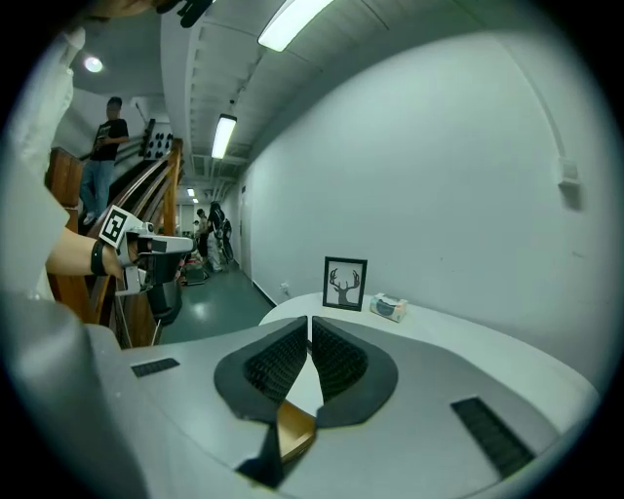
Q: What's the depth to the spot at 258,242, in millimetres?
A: About 2075 millimetres.
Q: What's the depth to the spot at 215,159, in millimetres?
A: About 2413 millimetres.
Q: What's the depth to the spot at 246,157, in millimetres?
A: About 2592 millimetres.
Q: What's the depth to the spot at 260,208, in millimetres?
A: About 1961 millimetres.
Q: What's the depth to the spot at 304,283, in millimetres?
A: About 1221 millimetres.
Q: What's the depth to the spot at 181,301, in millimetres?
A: About 1471 millimetres.
